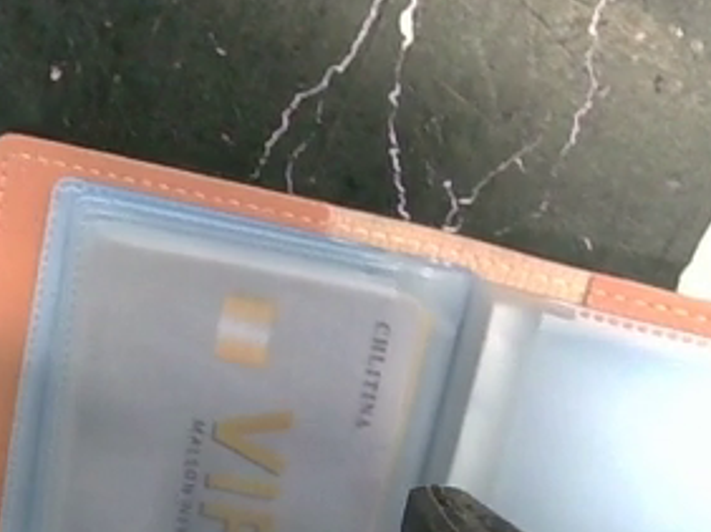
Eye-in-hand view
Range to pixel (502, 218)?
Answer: 16.6 cm
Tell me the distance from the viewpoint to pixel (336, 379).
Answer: 16.0 cm
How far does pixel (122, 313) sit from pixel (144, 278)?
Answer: 0.7 cm
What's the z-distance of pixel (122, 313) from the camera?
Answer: 15.9 cm
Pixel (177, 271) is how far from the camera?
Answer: 15.7 cm
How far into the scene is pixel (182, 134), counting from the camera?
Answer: 16.7 cm
